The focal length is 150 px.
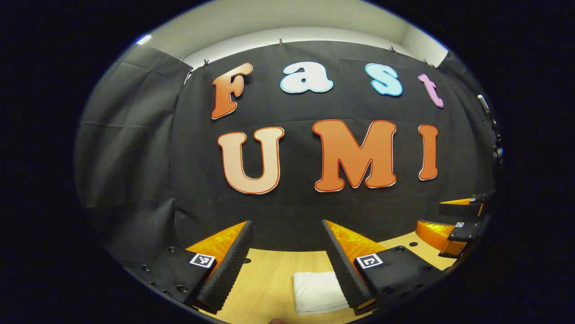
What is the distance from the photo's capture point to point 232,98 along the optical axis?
0.569 metres

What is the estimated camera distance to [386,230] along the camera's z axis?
43.3 centimetres

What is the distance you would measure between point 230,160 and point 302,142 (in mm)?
304

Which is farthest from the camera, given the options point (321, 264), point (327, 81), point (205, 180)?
point (205, 180)

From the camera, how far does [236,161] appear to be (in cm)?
56.3

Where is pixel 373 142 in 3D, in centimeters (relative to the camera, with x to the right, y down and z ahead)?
(31.2, -9.0, 44.4)

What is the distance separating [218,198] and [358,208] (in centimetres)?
60.0

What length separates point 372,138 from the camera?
1.459ft

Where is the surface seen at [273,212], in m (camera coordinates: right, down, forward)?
(-0.051, 0.214, 0.536)

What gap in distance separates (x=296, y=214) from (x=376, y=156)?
1.265 ft

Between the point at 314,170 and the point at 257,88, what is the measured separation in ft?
1.526

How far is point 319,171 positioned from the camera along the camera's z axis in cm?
49.6

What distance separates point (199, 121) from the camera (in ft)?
2.001

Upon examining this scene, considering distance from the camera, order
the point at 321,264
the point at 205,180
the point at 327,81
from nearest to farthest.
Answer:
the point at 321,264
the point at 327,81
the point at 205,180

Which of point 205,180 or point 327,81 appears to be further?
point 205,180

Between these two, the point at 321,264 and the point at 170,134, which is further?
the point at 170,134

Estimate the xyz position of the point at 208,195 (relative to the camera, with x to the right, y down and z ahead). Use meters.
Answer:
(-0.376, 0.166, 0.607)

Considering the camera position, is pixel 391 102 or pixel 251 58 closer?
pixel 391 102

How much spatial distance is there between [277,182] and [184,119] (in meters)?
0.652

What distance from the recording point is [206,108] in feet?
1.989

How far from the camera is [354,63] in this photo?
46.1 cm

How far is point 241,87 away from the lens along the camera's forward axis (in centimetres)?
55.3

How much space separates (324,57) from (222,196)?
0.895 meters
